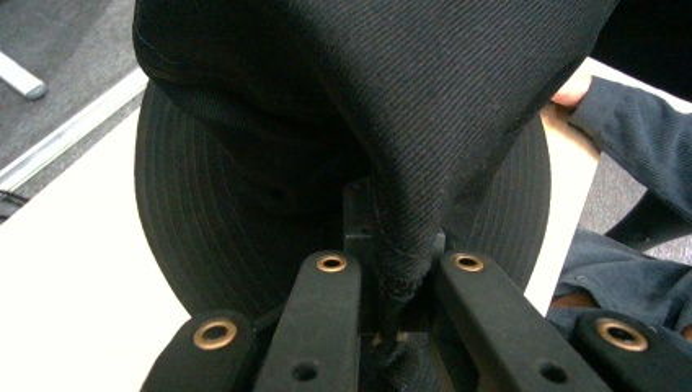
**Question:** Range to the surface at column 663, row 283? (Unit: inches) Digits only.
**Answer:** 18.3

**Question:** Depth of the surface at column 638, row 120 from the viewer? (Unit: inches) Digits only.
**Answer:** 19.1

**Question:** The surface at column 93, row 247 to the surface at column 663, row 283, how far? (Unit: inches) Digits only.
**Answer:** 28.5

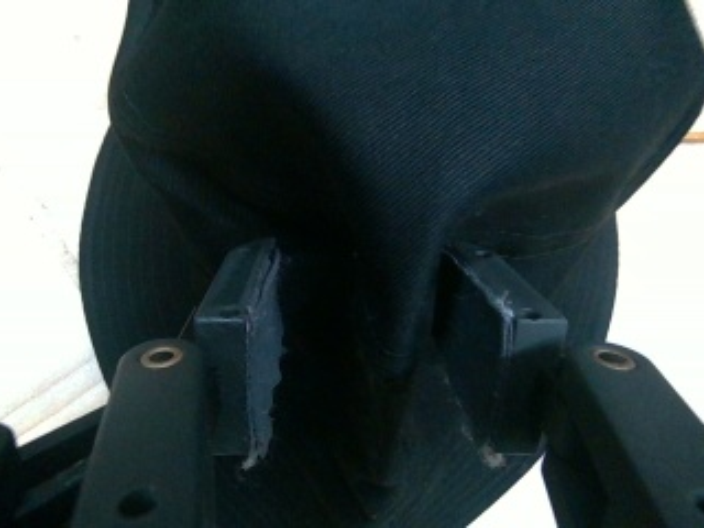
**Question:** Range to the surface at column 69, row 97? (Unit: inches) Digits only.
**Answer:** 9.2

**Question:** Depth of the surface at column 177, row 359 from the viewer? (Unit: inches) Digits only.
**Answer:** 2.8

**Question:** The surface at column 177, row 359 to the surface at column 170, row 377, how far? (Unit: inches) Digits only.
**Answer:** 0.2

